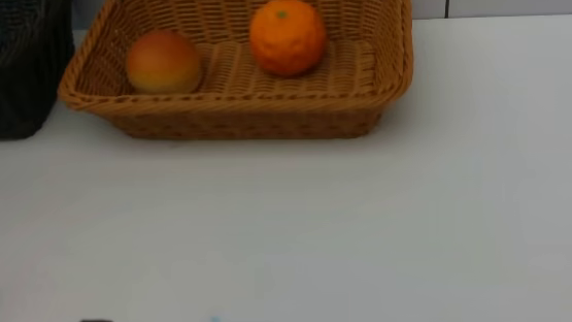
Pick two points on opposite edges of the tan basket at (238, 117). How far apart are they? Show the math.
Actual size: about 28.8 cm
Edge pixels: (68, 66), (412, 53)
Size in the image = sqrt((412 - 68)^2 + (66 - 53)^2) = 344 px
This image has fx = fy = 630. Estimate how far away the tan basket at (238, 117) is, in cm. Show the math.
Depth = focal length * actual size / size in the image = 630 * 28.8 / 344 = 52.7 cm
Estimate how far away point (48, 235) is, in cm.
50.0
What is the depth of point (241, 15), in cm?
62.1
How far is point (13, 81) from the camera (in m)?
0.52
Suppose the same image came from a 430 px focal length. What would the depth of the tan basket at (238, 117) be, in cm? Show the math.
Depth = focal length * actual size / size in the image = 430 * 28.8 / 344 = 36.0 cm
